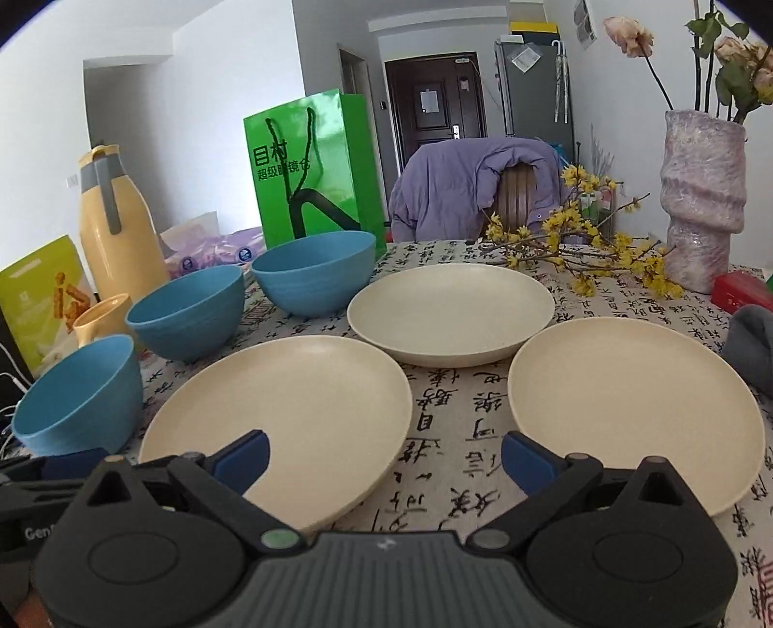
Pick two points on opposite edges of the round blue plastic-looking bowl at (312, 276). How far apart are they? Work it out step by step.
Physical size ≈ 12.1 cm
Edges: (263, 292), (375, 258)
Apparent size = √((375 - 263)² + (292 - 258)²) = 117 px
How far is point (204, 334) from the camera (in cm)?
31.6
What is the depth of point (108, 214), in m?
0.377
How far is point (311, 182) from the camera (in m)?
0.455
